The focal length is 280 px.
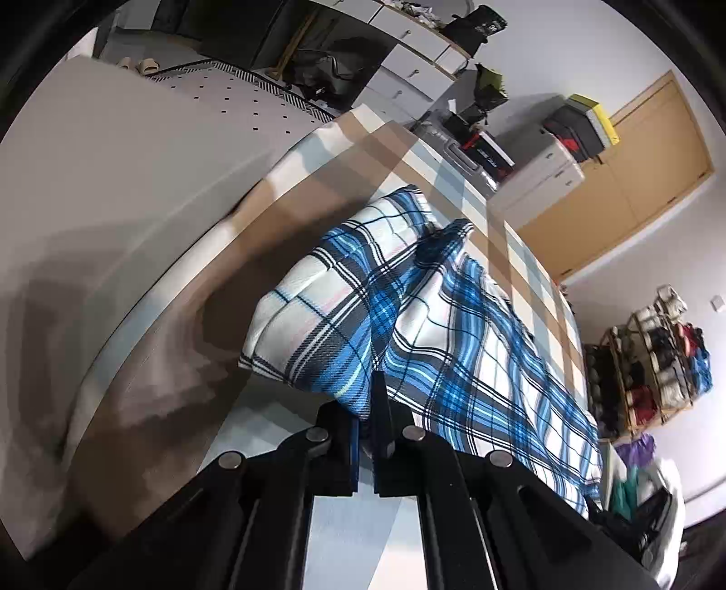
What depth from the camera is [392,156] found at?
1.169 feet

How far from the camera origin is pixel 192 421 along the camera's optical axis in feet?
0.37

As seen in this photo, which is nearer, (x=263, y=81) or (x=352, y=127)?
(x=352, y=127)

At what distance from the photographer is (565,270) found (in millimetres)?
1813

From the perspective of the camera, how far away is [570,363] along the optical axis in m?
0.46

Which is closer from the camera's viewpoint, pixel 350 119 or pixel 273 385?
pixel 273 385

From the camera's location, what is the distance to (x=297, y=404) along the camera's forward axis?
0.15m

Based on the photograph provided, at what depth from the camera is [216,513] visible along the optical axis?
46 millimetres

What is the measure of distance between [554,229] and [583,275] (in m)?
0.48

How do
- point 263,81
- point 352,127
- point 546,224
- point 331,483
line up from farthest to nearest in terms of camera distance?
point 546,224 → point 263,81 → point 352,127 → point 331,483

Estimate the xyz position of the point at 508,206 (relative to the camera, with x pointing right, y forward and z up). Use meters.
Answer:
(0.759, 1.255, 0.537)

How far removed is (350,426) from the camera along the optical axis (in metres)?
0.09

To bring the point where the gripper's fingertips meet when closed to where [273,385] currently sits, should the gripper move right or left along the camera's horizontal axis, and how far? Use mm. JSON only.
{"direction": "left", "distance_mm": 49}

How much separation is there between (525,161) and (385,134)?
1.13 meters

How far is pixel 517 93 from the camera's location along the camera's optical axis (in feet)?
3.56

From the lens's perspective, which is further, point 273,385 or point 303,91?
point 303,91

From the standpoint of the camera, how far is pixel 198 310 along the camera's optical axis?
0.452ft

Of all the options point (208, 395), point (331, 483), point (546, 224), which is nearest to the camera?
point (331, 483)

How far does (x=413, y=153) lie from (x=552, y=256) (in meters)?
1.95

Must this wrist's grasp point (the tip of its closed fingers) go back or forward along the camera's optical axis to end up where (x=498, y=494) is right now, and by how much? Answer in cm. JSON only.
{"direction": "back", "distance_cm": 7.7}

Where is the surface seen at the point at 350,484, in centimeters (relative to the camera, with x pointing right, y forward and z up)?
(-0.3, 6.7, -4.8)

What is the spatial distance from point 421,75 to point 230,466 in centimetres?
144.8

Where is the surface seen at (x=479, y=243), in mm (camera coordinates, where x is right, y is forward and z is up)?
(178, 397, 101)

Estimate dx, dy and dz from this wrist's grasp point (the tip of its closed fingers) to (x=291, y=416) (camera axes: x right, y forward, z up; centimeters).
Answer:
(-3.9, 1.5, -2.5)

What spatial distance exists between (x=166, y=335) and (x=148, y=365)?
0.065 feet

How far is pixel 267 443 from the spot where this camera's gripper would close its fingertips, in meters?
0.06

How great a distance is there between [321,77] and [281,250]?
148.6 cm
